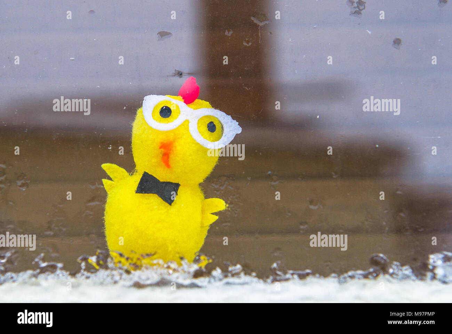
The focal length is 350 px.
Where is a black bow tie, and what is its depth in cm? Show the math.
Pixel: (157, 187)
Edges: (138, 182), (176, 194)
Apparent size = √((176 − 138)² + (194 − 182)²) = 40 px
Actual size ≈ 1.5 cm
Distance = focal length × actual size / apparent size = 350 × 1.5 / 40 = 13.1 cm
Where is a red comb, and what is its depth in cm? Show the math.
Pixel: (189, 90)
Edges: (186, 104), (192, 76)
Apparent size = √((192 − 186)² + (104 − 76)²) = 29 px
Actual size ≈ 1.1 cm
Distance = focal length × actual size / apparent size = 350 × 1.1 / 29 = 13.3 cm
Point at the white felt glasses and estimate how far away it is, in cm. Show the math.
Pixel: (198, 119)
Edges: (143, 105), (239, 132)
Apparent size = √((239 − 143)² + (132 − 105)²) = 100 px
Actual size ≈ 3.8 cm
Distance = focal length × actual size / apparent size = 350 × 3.8 / 100 = 13.3 cm
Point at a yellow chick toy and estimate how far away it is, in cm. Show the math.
Pixel: (167, 177)
Edges: (142, 253), (195, 79)
Apparent size = √((195 − 142)² + (253 − 79)²) = 182 px
Actual size ≈ 6.9 cm
Distance = focal length × actual size / apparent size = 350 × 6.9 / 182 = 13.3 cm
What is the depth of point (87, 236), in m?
0.163
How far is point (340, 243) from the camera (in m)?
0.169
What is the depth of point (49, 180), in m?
0.166
